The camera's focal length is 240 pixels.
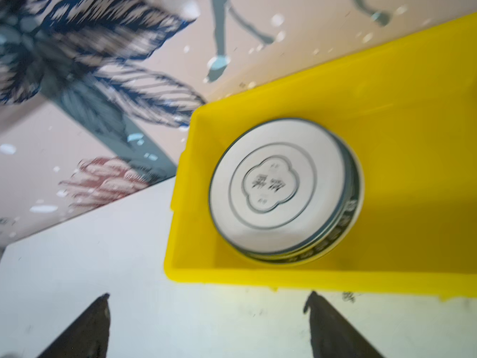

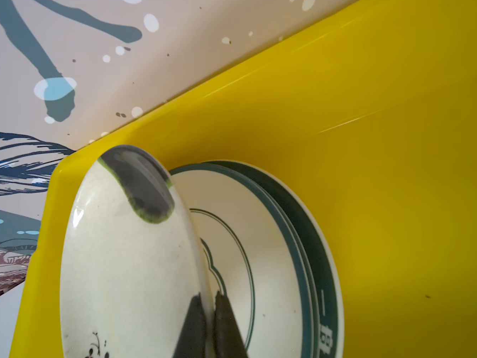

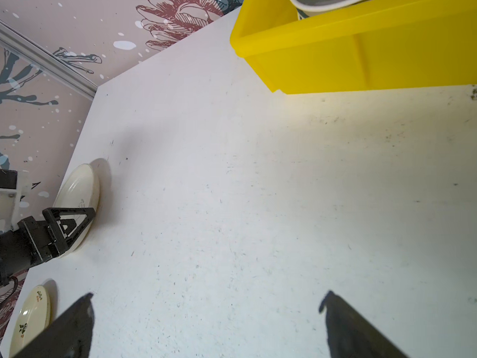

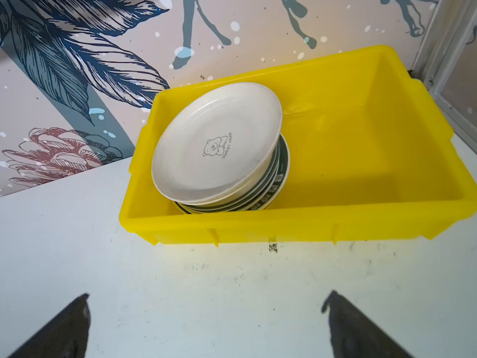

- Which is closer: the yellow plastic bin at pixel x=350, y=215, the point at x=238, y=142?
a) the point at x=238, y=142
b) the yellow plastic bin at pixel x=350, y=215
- b)
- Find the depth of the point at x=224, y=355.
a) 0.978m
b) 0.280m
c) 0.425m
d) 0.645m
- b)
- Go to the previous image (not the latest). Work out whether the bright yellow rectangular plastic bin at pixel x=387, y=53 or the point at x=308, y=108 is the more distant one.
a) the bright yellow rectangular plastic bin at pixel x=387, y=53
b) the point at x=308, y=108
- b)
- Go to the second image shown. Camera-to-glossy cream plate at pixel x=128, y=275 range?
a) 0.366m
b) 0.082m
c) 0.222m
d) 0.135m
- d)
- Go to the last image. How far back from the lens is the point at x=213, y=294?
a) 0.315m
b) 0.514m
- a)
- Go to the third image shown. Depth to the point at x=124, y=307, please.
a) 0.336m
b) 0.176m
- a)
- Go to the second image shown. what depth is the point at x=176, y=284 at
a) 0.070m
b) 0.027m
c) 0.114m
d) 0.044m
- c)
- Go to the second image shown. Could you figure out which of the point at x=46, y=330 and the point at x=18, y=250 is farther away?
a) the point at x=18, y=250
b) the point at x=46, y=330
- a)
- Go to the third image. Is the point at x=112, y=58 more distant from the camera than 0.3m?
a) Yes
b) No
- a)
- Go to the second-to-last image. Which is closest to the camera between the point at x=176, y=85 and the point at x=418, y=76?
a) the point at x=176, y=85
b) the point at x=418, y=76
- b)
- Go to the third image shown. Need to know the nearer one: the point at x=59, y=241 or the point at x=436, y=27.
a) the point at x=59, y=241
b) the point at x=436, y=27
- b)
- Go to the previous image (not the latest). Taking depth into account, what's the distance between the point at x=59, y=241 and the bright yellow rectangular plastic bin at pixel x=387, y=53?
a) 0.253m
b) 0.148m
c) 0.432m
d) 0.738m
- c)
